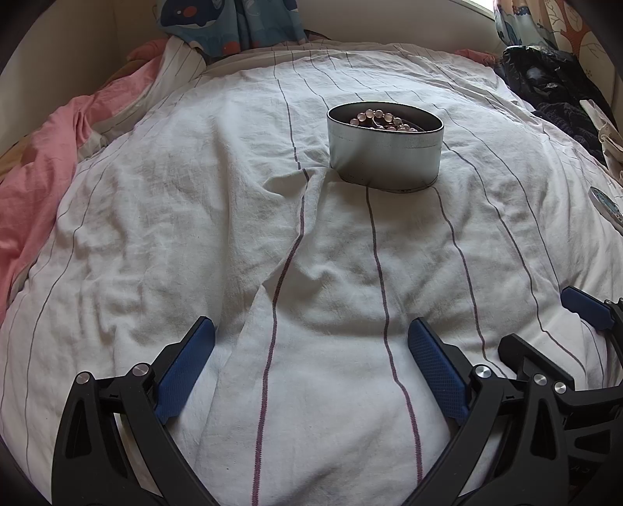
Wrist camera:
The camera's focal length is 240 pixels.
* **the spot at (435, 361) depth:** 7.8 centimeters
* **range the spot at (220, 301) to the spot at (513, 238):** 19.8 centimeters
* **the spot at (248, 67) camera depth:** 54.9 centimeters
* **line length the spot at (160, 192) to the spot at (248, 67):** 64.3 centimeters
* **the spot at (317, 100) depth estimate:** 29.3 centimeters
* **the spot at (317, 100) to the spot at (427, 84) straight line:** 38.6 centimeters
* **depth of the spot at (220, 301):** 10.6 centimeters
